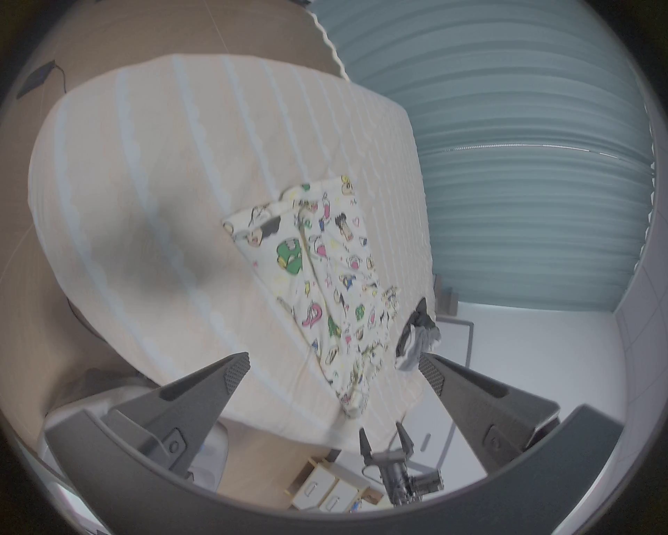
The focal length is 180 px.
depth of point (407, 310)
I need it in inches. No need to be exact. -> It's about 33 inches away.
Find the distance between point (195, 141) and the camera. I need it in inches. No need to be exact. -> It's about 6 inches away.
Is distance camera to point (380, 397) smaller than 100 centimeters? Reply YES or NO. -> YES
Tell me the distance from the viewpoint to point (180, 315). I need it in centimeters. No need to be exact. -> I'd say 15 centimeters.
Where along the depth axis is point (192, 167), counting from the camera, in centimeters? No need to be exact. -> Looks like 15 centimeters.
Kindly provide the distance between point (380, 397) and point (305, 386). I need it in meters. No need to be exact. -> Around 0.55 meters.
